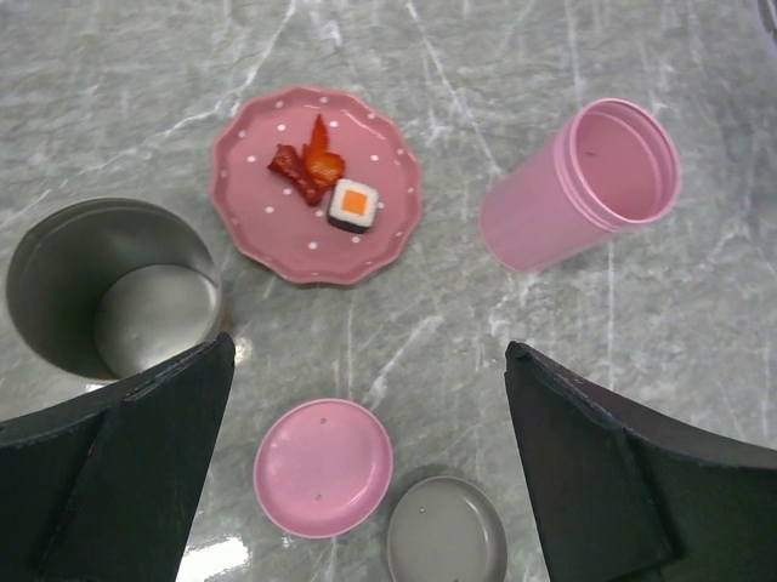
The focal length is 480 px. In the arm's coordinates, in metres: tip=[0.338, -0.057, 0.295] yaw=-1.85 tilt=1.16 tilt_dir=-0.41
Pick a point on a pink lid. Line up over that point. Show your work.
Pink lid: pixel (323, 468)
Spot straight below the gripper: (291, 393)
Error right in the picture ≈ 0.030 m
Error up in the picture ≈ -0.062 m
Picture right, in the arm's axes = (cos(yaw), sin(yaw)) = (cos(-1.85), sin(-1.85)) = (-0.276, -0.961)
Picture up, in the arm's axes = (-sin(yaw), cos(yaw)) = (0.961, -0.276)
Move = error right × picture right + error up × picture up = 0.030 × (-0.276, -0.961) + (-0.062) × (0.961, -0.276) = (-0.068, -0.012) m
New position = tip + move = (0.338, -0.057) + (-0.068, -0.012) = (0.270, -0.069) m
Distance to move = √((-0.068)² + (-0.012)²) = 0.069 m
Lined up before moving (within 0.02 m)? 0.069 ≥ 0.02, so no
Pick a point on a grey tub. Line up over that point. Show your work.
Grey tub: pixel (72, 284)
Spot straight below the gripper: (291, 393)
Error right in the picture ≈ -0.157 m
Error up in the picture ≈ 0.065 m
Picture right, in the arm's axes = (cos(yaw), sin(yaw)) = (cos(-1.85), sin(-1.85)) = (-0.276, -0.961)
Picture up, in the arm's axes = (-sin(yaw), cos(yaw)) = (0.961, -0.276)
Move = error right × picture right + error up × picture up = -0.157 × (-0.276, -0.961) + 0.065 × (0.961, -0.276) = (0.106, 0.133) m
New position = tip + move = (0.338, -0.057) + (0.106, 0.133) = (0.444, 0.076) m
Distance to move = √(0.106² + 0.133²) = 0.170 m
Lined up before moving (within 0.02 m)? 0.170 ≥ 0.02, so no
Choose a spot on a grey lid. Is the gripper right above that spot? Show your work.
Grey lid: pixel (447, 532)
Spot straight below the gripper: (291, 393)
Error right in the picture ≈ 0.143 m
Error up in the picture ≈ -0.118 m
Picture right, in the arm's axes = (cos(yaw), sin(yaw)) = (cos(-1.85), sin(-1.85)) = (-0.276, -0.961)
Picture up, in the arm's axes = (-sin(yaw), cos(yaw)) = (0.961, -0.276)
Move = error right × picture right + error up × picture up = 0.143 × (-0.276, -0.961) + (-0.118) × (0.961, -0.276) = (-0.153, -0.105) m
New position = tip + move = (0.338, -0.057) + (-0.153, -0.105) = (0.185, -0.162) m
Distance to move = √((-0.153)² + (-0.105)²) = 0.186 m
Lined up (within 0.02 m)? 0.186 ≥ 0.02, so no
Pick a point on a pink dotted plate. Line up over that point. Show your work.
Pink dotted plate: pixel (260, 223)
Spot straight below the gripper: (291, 393)
Error right in the picture ≈ -0.038 m
Error up in the picture ≈ 0.149 m
Picture right, in the arm's axes = (cos(yaw), sin(yaw)) = (cos(-1.85), sin(-1.85)) = (-0.276, -0.961)
Picture up, in the arm's axes = (-sin(yaw), cos(yaw)) = (0.961, -0.276)
Move = error right × picture right + error up × picture up = -0.038 × (-0.276, -0.961) + 0.149 × (0.961, -0.276) = (0.154, -0.005) m
New position = tip + move = (0.338, -0.057) + (0.154, -0.005) = (0.492, -0.062) m
Distance to move = √(0.154² + (-0.005)²) = 0.154 m
Lined up before moving (within 0.02 m)? 0.154 ≥ 0.02, so no
